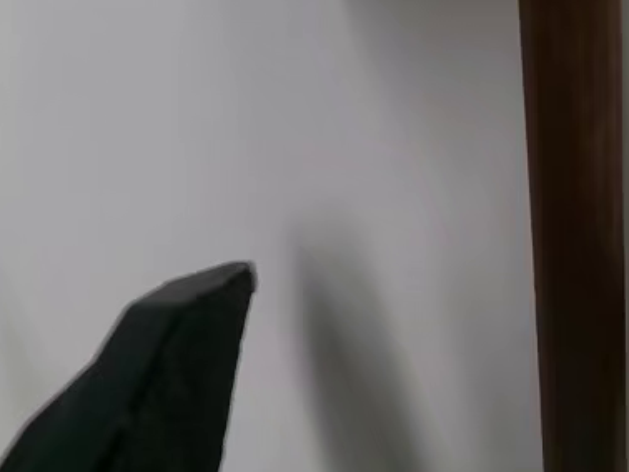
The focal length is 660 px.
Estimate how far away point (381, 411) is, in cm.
12.2
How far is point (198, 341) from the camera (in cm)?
7.8
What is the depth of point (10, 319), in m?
0.131
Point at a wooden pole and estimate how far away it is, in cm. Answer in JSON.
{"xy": [568, 221], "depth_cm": 8.8}
